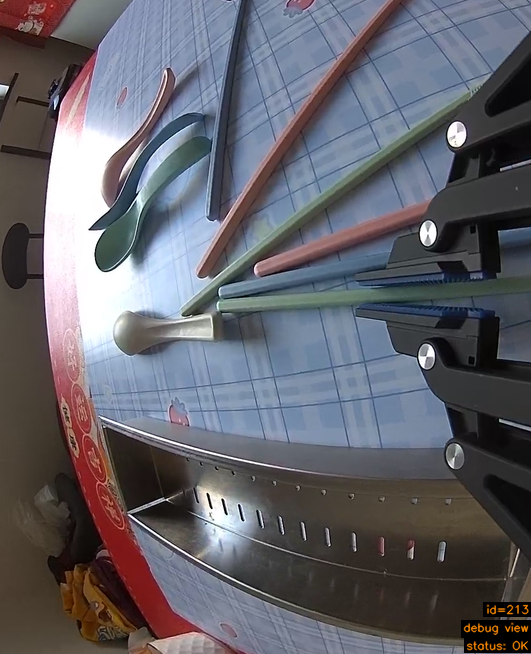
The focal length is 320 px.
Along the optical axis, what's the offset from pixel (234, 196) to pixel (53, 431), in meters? 0.800
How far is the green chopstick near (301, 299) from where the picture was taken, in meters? 0.148
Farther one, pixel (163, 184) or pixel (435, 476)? pixel (163, 184)
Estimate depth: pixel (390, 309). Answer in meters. 0.100
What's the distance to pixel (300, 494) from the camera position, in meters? 0.159
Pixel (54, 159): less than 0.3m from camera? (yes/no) No.
